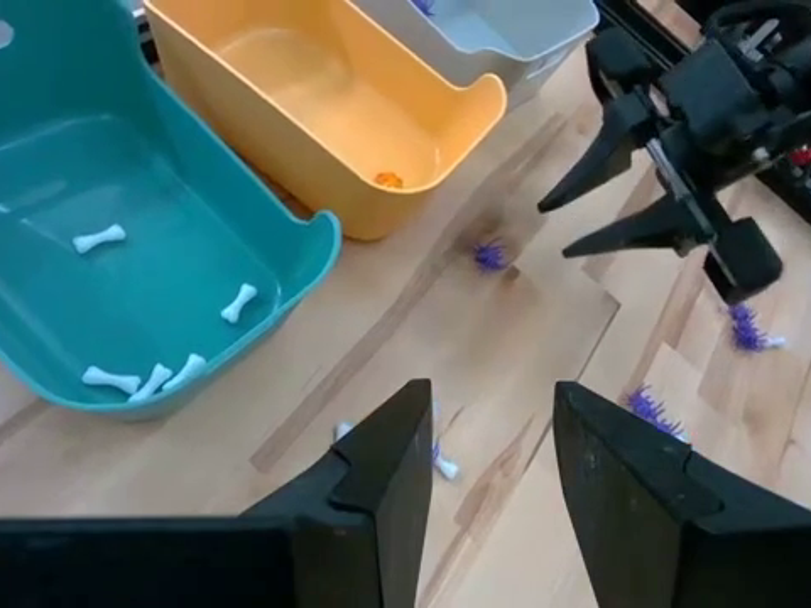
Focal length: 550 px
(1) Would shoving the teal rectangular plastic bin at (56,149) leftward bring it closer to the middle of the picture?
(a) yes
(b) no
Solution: (b) no
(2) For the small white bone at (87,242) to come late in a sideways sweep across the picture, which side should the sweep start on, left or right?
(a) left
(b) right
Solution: (b) right
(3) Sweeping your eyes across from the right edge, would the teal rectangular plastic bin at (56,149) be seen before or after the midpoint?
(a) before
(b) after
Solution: (b) after
